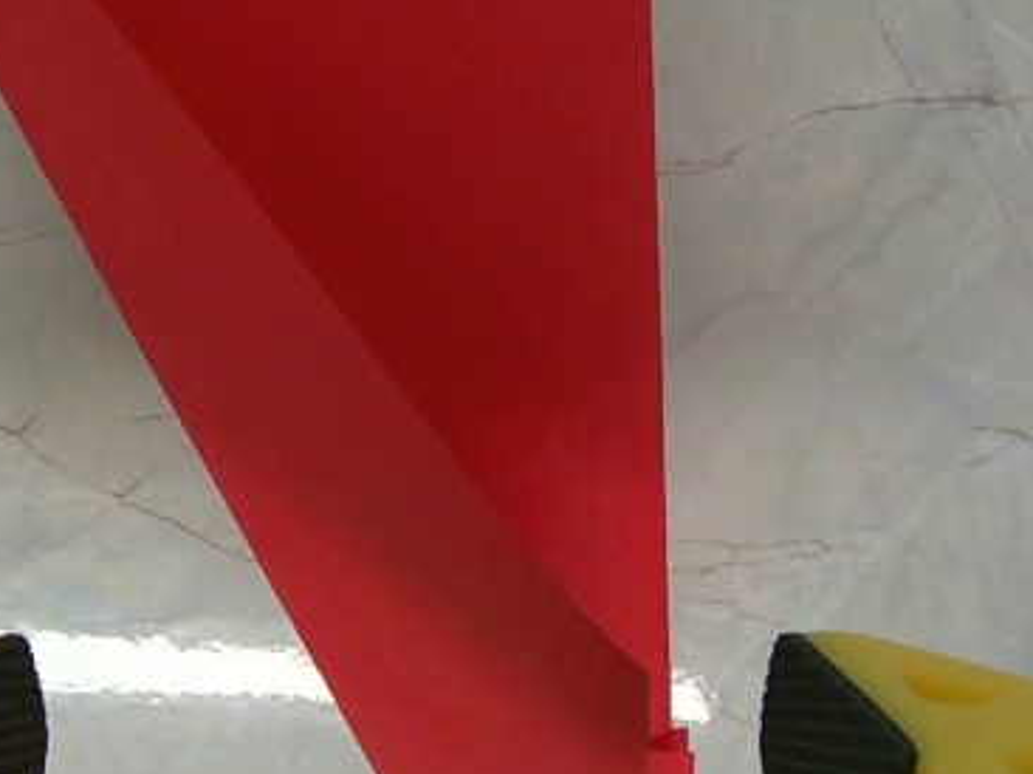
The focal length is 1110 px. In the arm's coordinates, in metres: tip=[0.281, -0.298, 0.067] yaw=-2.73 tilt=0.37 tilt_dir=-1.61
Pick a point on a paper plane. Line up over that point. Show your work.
Paper plane: pixel (407, 351)
Going straight down, the gripper lands at: (332, 503)
Offset right in the picture ≈ 0.009 m
Offset up in the picture ≈ 0.021 m
Picture right, in the arm's axes = (cos(yaw), sin(yaw)) = (cos(-2.73), sin(-2.73)) = (-0.916, -0.400)
Picture up, in the arm's axes = (-sin(yaw), cos(yaw)) = (0.400, -0.916)
Move = offset right × picture right + offset up × picture up = 0.009 × (-0.916, -0.400) + 0.021 × (0.400, -0.916) = (0.000, -0.023) m
New position = tip + move = (0.281, -0.298) + (0.000, -0.023) = (0.281, -0.321) m
Distance to move = √(0.000² + (-0.023)²) = 0.023 m
Already lined up (within 0.02 m)? 0.023 ≥ 0.02, so no
